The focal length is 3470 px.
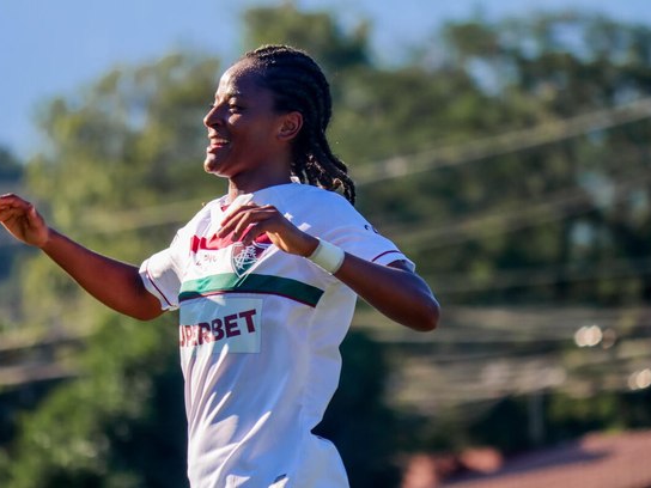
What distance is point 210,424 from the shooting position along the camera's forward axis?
26.6 feet

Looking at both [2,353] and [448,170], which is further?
[448,170]

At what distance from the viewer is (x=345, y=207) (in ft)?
27.2

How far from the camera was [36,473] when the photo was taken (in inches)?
1373

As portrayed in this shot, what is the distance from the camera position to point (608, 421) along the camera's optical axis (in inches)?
2274

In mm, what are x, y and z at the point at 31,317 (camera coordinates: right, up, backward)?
(-4725, -1184, -55747)

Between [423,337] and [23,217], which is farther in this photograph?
[423,337]

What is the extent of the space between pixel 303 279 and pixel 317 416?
339 millimetres

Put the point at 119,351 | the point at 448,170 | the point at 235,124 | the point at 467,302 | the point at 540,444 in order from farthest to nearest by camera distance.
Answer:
the point at 448,170
the point at 467,302
the point at 540,444
the point at 119,351
the point at 235,124

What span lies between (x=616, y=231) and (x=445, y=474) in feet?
78.9

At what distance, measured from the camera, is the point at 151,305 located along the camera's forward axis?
906cm

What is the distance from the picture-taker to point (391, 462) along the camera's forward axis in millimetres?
40032

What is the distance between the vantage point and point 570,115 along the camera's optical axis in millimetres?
76566

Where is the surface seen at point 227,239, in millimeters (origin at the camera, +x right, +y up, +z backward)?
(-229, 10, -8148)

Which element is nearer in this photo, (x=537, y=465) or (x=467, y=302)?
(x=537, y=465)

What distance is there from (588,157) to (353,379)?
35372mm

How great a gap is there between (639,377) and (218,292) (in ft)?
113

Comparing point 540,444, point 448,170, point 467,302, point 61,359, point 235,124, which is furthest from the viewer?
point 448,170

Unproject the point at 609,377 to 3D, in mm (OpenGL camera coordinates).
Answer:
(3725, -1749, -45440)

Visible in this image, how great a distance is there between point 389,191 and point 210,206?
68.7 metres

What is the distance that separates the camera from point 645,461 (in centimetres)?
3819

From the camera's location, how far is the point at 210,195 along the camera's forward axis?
245 ft

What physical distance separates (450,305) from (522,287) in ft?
16.9
